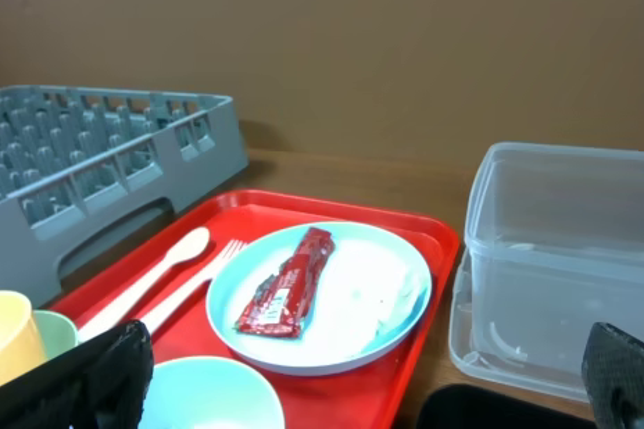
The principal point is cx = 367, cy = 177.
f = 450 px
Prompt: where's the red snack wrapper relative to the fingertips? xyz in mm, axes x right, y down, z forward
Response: -73, 73, 262

